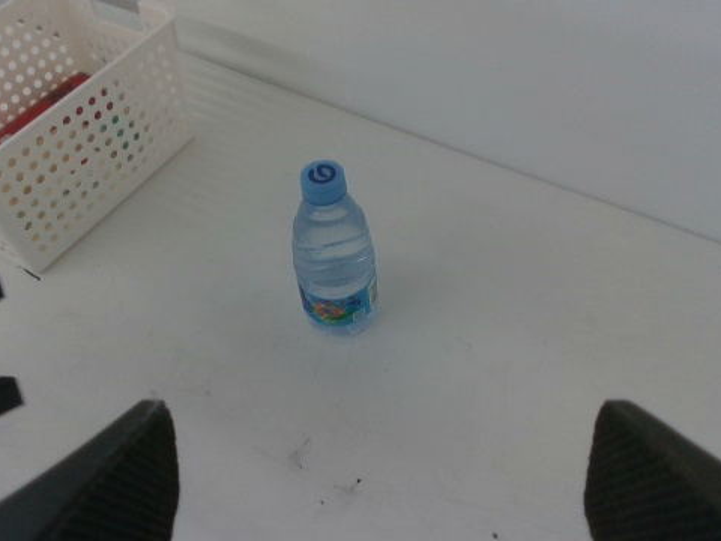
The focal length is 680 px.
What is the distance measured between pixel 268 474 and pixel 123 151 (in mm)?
347

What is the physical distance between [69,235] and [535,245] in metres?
0.443

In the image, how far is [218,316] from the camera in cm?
60.2

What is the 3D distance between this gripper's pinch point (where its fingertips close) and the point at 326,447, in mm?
418

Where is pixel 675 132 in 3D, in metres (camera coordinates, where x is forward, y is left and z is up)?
(0.589, -0.268, 0.117)

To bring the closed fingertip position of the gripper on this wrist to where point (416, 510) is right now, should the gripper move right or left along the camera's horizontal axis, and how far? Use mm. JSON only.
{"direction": "right", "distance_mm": 36}

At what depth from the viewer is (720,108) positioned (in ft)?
1.807

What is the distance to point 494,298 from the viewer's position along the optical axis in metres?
0.611

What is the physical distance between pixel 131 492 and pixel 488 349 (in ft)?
1.647

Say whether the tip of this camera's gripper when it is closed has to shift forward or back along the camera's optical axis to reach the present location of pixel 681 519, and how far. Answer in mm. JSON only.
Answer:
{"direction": "back", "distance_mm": 29}

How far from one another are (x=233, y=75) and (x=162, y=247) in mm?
269

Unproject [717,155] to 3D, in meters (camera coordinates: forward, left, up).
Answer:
(0.582, -0.300, 0.097)

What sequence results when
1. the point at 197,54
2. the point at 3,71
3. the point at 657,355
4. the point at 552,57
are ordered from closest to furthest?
the point at 657,355 < the point at 552,57 < the point at 3,71 < the point at 197,54

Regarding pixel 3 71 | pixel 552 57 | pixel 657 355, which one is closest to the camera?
pixel 657 355

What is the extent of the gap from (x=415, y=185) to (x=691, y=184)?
253 mm

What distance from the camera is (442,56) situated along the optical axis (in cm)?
67.8

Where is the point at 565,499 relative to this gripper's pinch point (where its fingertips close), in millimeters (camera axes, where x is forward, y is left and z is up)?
(370, -141, -131)

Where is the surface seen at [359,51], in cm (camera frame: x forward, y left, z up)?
(73.8, 0.1, 23.7)

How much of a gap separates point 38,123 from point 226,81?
0.301 m

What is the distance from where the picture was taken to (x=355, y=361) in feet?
1.887

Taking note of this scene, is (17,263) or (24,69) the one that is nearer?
(17,263)

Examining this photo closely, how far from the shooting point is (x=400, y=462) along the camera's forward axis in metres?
0.512

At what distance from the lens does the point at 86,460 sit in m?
0.092

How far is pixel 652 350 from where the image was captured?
568 mm

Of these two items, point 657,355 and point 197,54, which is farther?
point 197,54

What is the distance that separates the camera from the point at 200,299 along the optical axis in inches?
24.20

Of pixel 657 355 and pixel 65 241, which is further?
pixel 65 241
